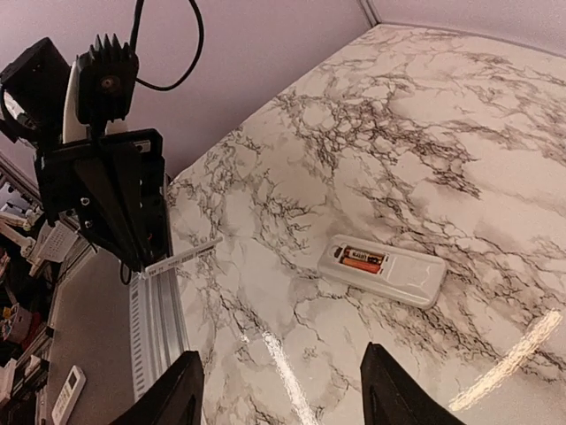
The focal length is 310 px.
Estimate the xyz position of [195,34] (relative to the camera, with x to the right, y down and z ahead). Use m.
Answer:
(-0.192, -0.417, 0.625)

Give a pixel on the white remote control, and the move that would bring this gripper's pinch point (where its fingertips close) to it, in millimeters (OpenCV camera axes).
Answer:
(382, 270), offset (97, 5, 175)

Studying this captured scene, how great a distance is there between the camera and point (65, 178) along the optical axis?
6.59 inches

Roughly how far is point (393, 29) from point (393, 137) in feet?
1.390

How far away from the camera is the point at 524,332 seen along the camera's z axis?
0.576 ft

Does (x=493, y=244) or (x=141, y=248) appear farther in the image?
(x=493, y=244)

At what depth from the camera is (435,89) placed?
408mm

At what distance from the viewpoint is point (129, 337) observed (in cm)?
44.5

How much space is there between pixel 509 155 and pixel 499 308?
0.590 feet

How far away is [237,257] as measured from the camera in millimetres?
425

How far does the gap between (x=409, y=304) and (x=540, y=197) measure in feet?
0.585

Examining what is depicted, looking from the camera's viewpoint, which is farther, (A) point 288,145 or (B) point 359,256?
(A) point 288,145

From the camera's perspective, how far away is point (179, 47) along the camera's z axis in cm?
62.8

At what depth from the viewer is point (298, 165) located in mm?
477

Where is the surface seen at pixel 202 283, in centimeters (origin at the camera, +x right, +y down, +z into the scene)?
(-10.9, 10.8, 43.1)

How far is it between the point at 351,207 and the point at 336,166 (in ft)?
0.274

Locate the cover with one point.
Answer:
(181, 252)

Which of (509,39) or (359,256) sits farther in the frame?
(509,39)

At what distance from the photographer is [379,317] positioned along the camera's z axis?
0.863 feet
